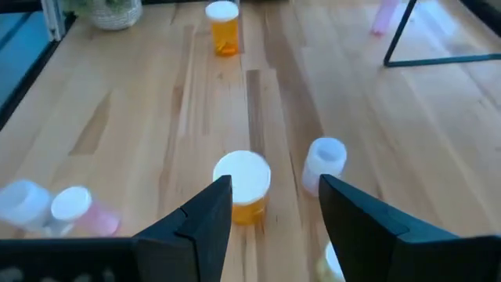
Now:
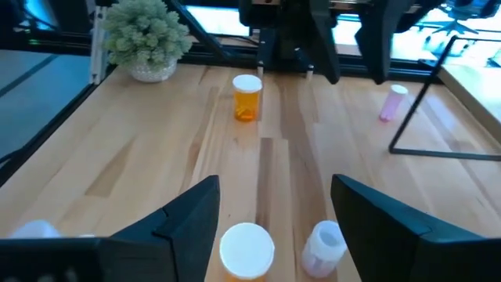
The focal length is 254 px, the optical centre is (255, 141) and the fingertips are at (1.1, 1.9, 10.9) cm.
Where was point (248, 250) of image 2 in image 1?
[243, 176]
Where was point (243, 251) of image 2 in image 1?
[239, 178]
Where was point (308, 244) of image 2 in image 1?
[306, 164]
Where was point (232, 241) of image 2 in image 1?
[227, 169]
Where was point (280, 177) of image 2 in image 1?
[271, 107]
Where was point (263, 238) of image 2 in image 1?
[259, 163]
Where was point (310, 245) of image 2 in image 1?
[308, 165]
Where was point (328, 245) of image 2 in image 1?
[327, 161]
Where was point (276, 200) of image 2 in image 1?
[270, 130]
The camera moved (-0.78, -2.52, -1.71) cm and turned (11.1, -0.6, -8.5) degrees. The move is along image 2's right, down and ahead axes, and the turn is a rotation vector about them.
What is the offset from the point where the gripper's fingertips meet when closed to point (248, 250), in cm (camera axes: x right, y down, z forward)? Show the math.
Match in image 1: (243, 176)
Lens distortion: small
Without the rotation = (243, 176) rotated by (-11.1, 0.6, 8.5) degrees = (236, 226)
Disparity in y = 226 - 250 = -24 px
Pixels from centre = 226 - 141 = 85 px
Depth = (focal length * move down - pixels from centre * move ahead) / disparity = (254 * (-2.52) - 85 * (-1.71)) / (-24) = (-640.08 - (-145.35)) / (-24) = -494.73 / (-24) = 20.6 cm
Right of the camera = (x - centre x) * depth / focal length = (248 - 255) * 20.6 / 254 = -0.6 cm
Down from the camera = (y - centre y) * depth / focal length = (250 - 141) * 20.6 / 254 = 8.8 cm
Offset = (right, down, depth) - fingertips = (-0.6, 8.8, 20.6) - (1.1, 1.9, 10.9) = (-1.7, 6.9, 9.7) cm
Would the fingertips close on that exact spot? no
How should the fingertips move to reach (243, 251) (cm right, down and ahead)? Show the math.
Match in image 1: (239, 178)
Lens distortion: small
Without the rotation = (239, 178) rotated by (-11.1, 0.6, 8.5) degrees = (232, 227)
Disparity in y = 227 - 251 = -24 px
Pixels from centre = 227 - 141 = 86 px
Depth = (focal length * move down - pixels from centre * move ahead) / disparity = (254 * (-2.52) - 86 * (-1.71)) / (-24) = (-640.08 - (-147.06)) / (-24) = -493.02 / (-24) = 20.5 cm
Right of the camera = (x - centre x) * depth / focal length = (243 - 255) * 20.5 / 254 = -1.0 cm
Down from the camera = (y - centre y) * depth / focal length = (251 - 141) * 20.5 / 254 = 8.9 cm
Offset = (right, down, depth) - fingertips = (-1.0, 8.9, 20.5) - (1.1, 1.9, 10.9) = (-2.1, 7.0, 9.6) cm
Would the fingertips close on that exact spot? no
